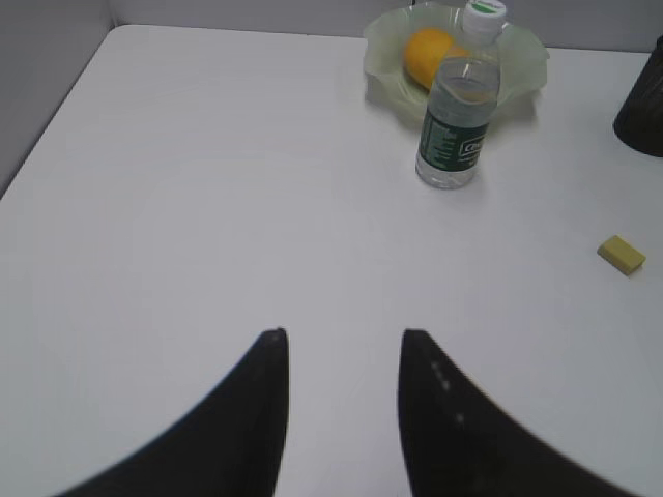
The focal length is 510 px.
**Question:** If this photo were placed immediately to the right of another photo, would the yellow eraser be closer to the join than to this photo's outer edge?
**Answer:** no

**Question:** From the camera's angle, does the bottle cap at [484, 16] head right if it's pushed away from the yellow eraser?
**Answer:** no

